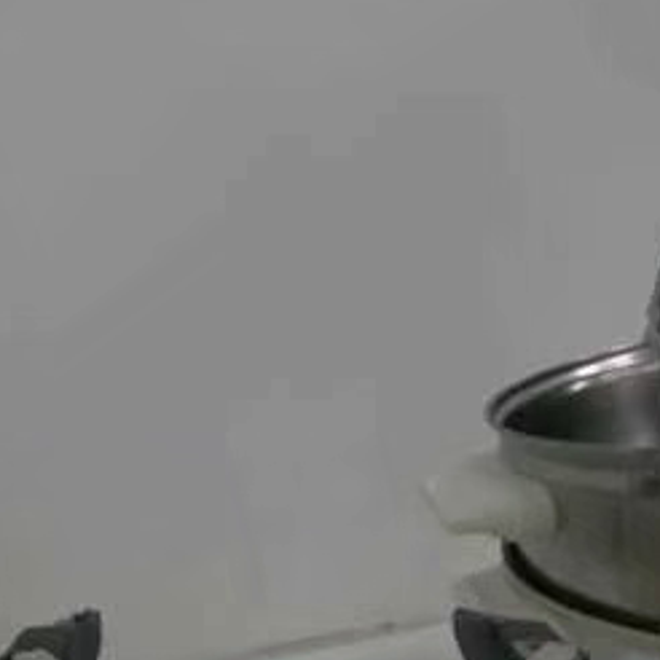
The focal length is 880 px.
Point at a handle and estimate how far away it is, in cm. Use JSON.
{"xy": [484, 500], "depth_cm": 38.3}
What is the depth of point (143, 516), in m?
0.726
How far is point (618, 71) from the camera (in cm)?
66.4
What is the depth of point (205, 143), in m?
0.681
